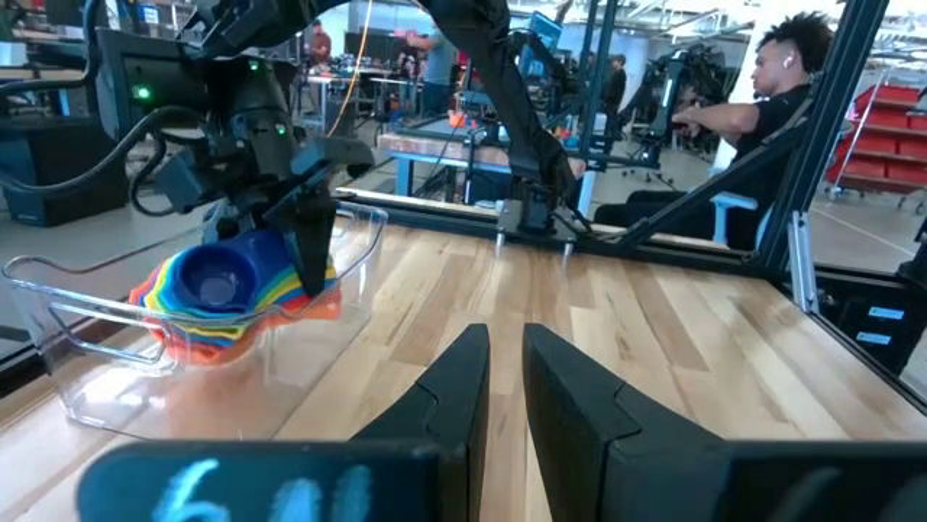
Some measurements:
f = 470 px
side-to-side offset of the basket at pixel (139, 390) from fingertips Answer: Left: 254 mm.
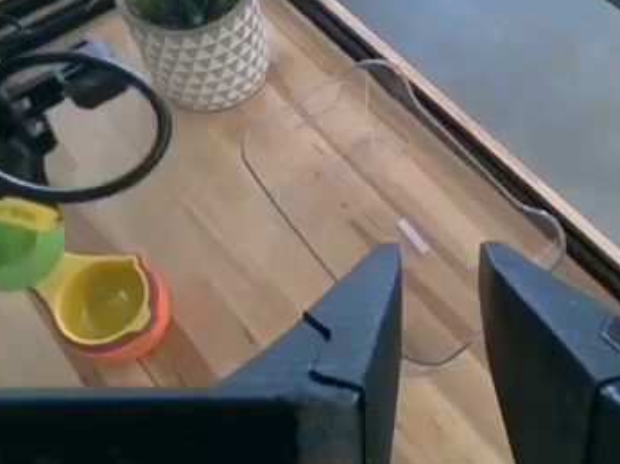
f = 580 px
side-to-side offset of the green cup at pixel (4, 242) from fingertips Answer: Left: 247 mm.
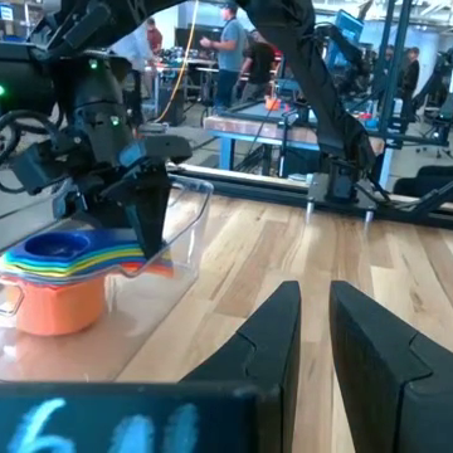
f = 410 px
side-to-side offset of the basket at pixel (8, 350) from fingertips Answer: Left: 238 mm.
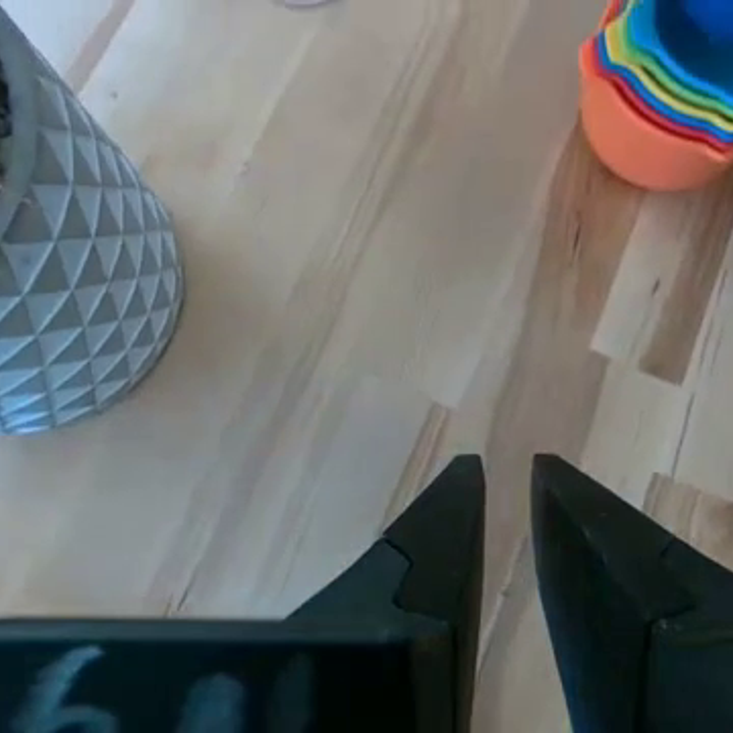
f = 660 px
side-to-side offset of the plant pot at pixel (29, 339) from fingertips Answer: Left: 137 mm.
